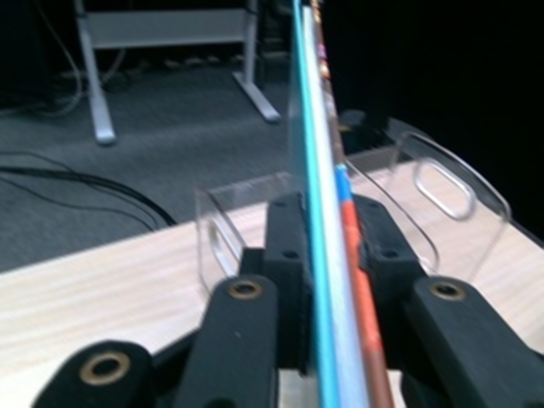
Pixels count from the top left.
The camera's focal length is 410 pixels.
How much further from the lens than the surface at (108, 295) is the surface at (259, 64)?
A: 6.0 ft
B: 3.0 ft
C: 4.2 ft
A
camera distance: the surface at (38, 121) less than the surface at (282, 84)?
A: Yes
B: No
A
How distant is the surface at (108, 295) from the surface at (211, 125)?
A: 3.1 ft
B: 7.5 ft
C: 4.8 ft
C
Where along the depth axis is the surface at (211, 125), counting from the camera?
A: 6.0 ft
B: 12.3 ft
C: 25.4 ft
A
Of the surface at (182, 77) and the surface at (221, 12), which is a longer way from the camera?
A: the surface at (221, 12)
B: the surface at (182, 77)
B
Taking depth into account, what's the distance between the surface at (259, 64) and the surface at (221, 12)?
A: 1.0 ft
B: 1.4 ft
B
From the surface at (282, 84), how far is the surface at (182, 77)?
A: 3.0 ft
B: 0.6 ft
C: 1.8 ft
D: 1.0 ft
C
